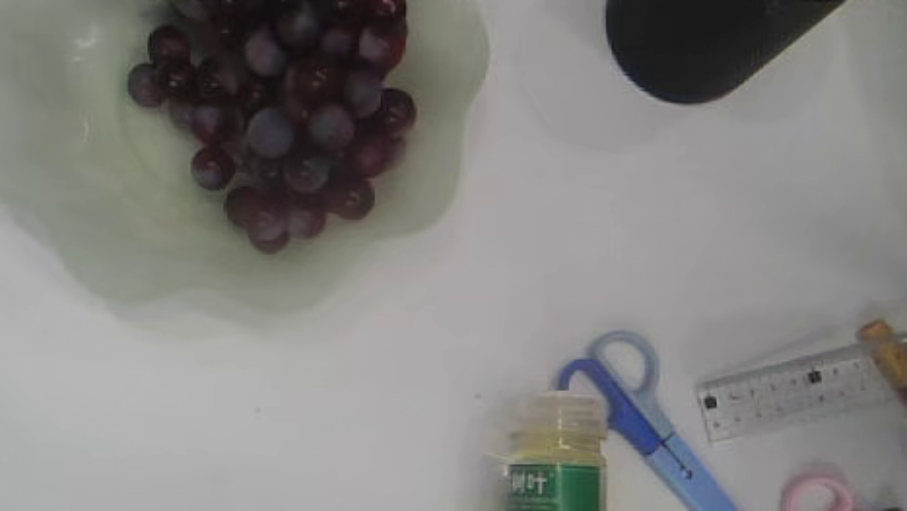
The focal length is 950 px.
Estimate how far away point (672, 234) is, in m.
0.462
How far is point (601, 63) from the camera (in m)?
0.468
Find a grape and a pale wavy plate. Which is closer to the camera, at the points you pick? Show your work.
Grape: at (270, 135), depth ≈ 37.4 cm
Pale wavy plate: at (47, 28), depth ≈ 41.9 cm
Comparison: 37.4 < 41.9
Answer: grape
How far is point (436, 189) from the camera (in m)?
0.398
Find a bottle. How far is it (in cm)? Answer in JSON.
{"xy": [556, 469], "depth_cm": 39.4}
